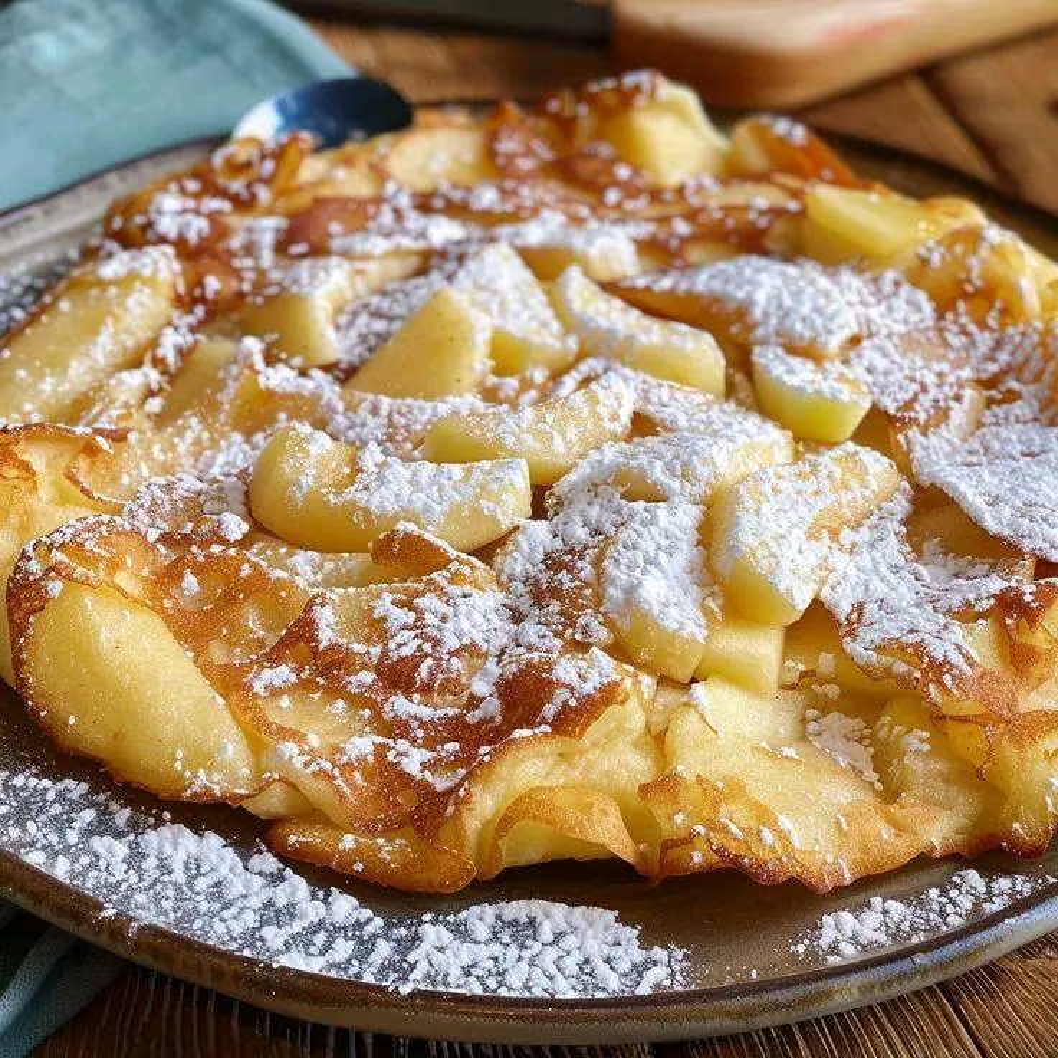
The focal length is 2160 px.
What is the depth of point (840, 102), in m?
0.728
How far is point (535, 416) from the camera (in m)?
0.457
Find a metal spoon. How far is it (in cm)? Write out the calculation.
Position in the image: (329, 111)
Opposite edges: (239, 120), (410, 104)
Span in the image = sqrt((410 - 239)^2 + (120 - 104)^2) = 172 px
Real span ≈ 5.0 cm
Distance from the camera = focal length * real span / span in the image = 2160 * 5.0 / 172 = 62.8 cm
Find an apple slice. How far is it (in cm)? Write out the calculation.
Position in the image: (381, 495)
Opposite edges: (252, 486), (531, 506)
Span in the image = sqrt((531 - 252)^2 + (506 - 486)^2) = 280 px
Real span ≈ 5.7 cm
Distance from the camera = focal length * real span / span in the image = 2160 * 5.7 / 280 = 44.0 cm
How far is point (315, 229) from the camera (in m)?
0.531
